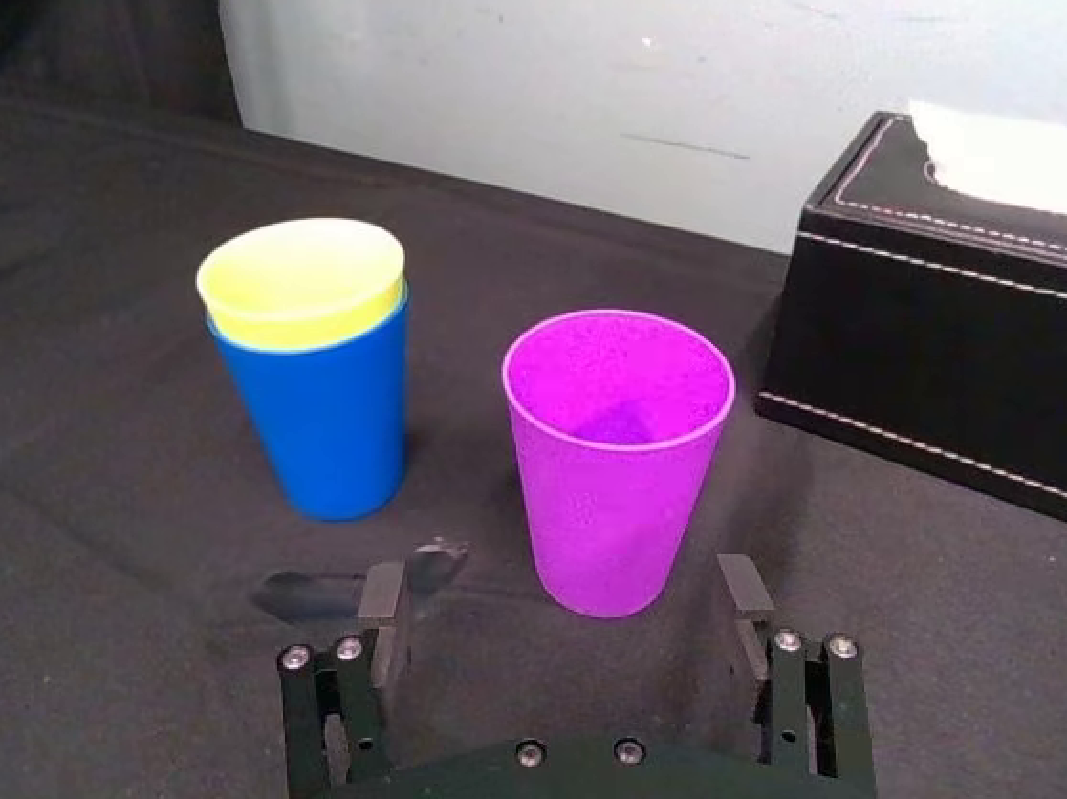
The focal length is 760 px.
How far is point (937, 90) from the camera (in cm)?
57.0
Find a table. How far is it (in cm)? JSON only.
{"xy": [67, 515], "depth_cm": 27.4}
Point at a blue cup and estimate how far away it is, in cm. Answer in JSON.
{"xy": [324, 419], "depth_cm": 23.5}
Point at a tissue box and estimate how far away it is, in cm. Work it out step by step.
Position in the image: (945, 343)
Endpoints: (924, 471), (1016, 208)
Apparent size = √((1016 − 924)² + (471 − 208)²) = 279 px
Actual size ≈ 10.1 cm
Distance = focal length × actual size ÷ apparent size = 760 × 10.1 ÷ 279 = 27.5 cm
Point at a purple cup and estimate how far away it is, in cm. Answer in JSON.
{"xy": [620, 457], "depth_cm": 18.4}
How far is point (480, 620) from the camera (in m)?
0.238
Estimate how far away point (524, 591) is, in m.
0.247
